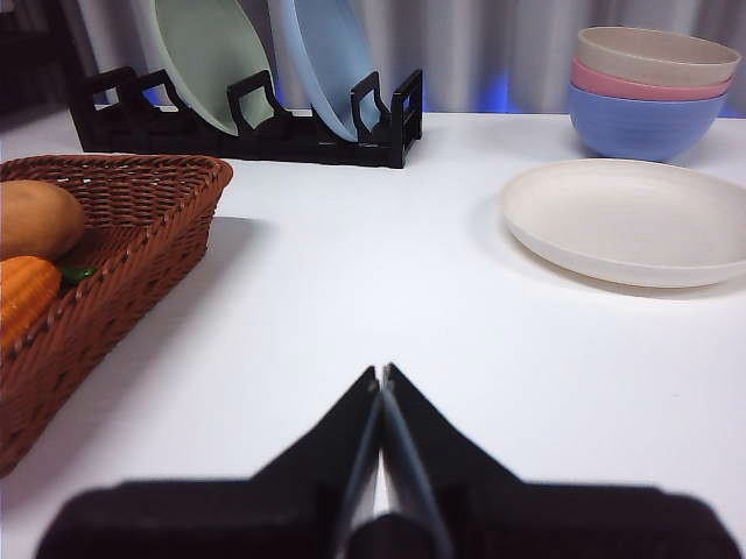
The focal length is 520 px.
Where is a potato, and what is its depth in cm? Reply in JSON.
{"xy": [42, 216], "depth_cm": 34.0}
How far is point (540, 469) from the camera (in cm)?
23.6
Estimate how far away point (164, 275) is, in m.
0.342
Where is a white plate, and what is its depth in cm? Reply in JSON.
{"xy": [614, 220], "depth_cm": 43.0}
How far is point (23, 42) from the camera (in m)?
0.731
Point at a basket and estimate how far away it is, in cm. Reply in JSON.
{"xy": [148, 204], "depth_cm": 41.4}
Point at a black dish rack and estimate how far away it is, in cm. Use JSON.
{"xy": [131, 127], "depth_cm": 61.4}
